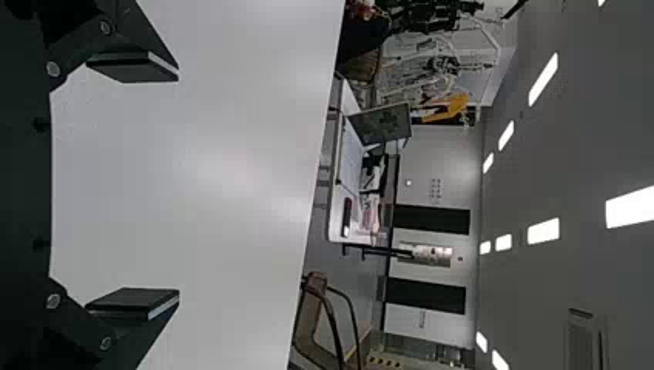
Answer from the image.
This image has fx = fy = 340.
pixel (x=343, y=198) distance to camera = 1.28 metres
point-to-point distance pixel (x=571, y=202)–pixel (x=369, y=31) = 3.91 metres
which nearer pixel (x=244, y=167) or pixel (x=369, y=31) = Pixel (x=244, y=167)
farther object (pixel (x=571, y=202) | pixel (x=239, y=159)) = Pixel (x=571, y=202)
distance pixel (x=343, y=198) to pixel (x=239, y=159) = 0.90 metres
3D distance between pixel (x=460, y=108) and pixel (x=244, y=167) = 6.45 metres
closer to viewer pixel (x=534, y=215) vs pixel (x=460, y=108) = Pixel (x=534, y=215)
